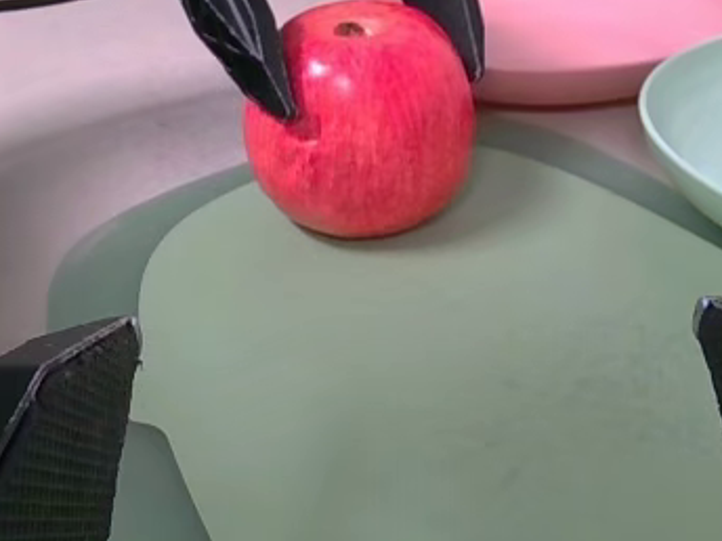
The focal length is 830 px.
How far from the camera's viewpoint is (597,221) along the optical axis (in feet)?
0.91

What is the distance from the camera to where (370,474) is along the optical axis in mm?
199

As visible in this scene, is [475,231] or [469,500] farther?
[475,231]

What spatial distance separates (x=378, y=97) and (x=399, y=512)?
0.394 ft

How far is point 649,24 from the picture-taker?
15.83 inches

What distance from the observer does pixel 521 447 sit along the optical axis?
0.20 meters

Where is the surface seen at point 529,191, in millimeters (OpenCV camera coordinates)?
(59, -28, 295)

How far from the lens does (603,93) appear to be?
13.15 inches

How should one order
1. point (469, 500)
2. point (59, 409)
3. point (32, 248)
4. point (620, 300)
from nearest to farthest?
point (59, 409), point (469, 500), point (620, 300), point (32, 248)

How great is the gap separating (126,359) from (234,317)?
15.7cm

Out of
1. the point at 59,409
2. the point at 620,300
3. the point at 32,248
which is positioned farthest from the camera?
the point at 32,248

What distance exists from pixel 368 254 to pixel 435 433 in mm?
81

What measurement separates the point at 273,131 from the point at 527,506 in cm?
13.3

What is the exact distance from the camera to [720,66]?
0.33 m

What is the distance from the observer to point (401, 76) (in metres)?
0.25

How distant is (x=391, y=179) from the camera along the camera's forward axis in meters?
0.25

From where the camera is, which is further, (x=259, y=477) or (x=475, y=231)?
(x=475, y=231)

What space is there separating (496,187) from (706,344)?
202 millimetres

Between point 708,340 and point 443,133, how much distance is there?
167 millimetres

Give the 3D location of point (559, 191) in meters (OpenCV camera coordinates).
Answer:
(0.069, -0.028, 0.293)

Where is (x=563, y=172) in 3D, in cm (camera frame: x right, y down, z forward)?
(7.3, -3.5, 30.2)

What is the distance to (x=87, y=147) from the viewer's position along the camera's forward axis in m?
0.38

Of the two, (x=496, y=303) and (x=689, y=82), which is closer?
(x=496, y=303)
